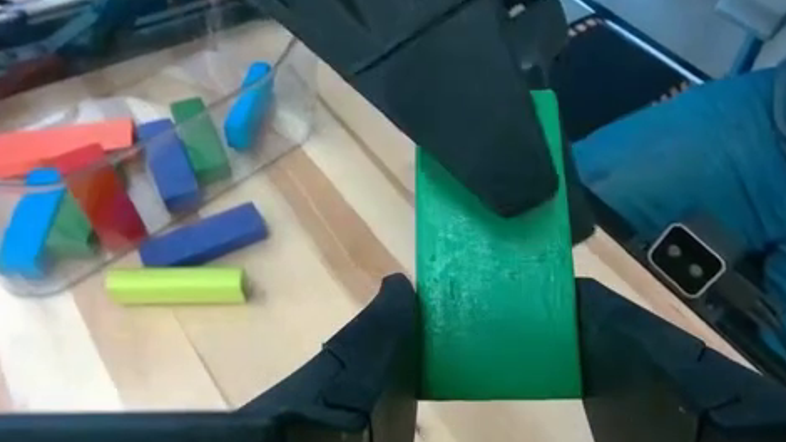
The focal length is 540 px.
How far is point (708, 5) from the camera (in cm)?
221.2
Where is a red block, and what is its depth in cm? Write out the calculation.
Location: (94, 183)
Edges: (82, 208), (122, 182)
Size in pixels = √((122 − 82)² + (208 − 182)²) = 48 px
True size ≈ 2.7 cm
Depth = focal length × true size ÷ size in pixels = 540 × 2.7 ÷ 48 = 30.4 cm
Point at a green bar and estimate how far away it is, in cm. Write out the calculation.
Location: (191, 283)
Edges: (106, 285), (244, 285)
Size in pixels = 244 − 106 = 138 px
True size ≈ 7.8 cm
Depth = focal length × true size ÷ size in pixels = 540 × 7.8 ÷ 138 = 30.5 cm
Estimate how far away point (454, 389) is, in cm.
9.4
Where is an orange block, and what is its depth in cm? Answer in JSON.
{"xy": [20, 151], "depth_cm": 36.7}
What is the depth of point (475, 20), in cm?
8.8
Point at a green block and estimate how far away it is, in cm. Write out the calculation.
Location: (495, 277)
Edges: (417, 251), (571, 244)
Size in pixels = √((571 − 417)² + (251 − 244)²) = 154 px
True size ≈ 2.8 cm
Depth = focal length × true size ÷ size in pixels = 540 × 2.8 ÷ 154 = 9.8 cm
